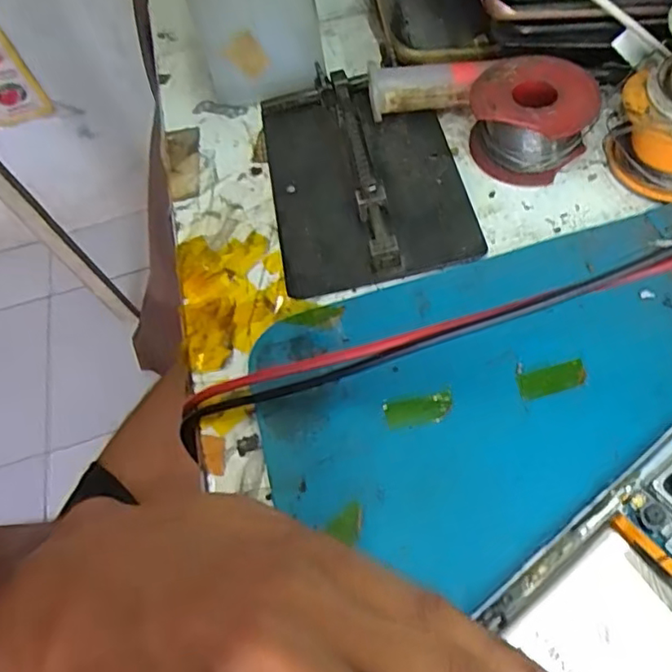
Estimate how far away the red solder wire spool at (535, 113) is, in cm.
25.2
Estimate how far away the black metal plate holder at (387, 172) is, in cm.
25.1
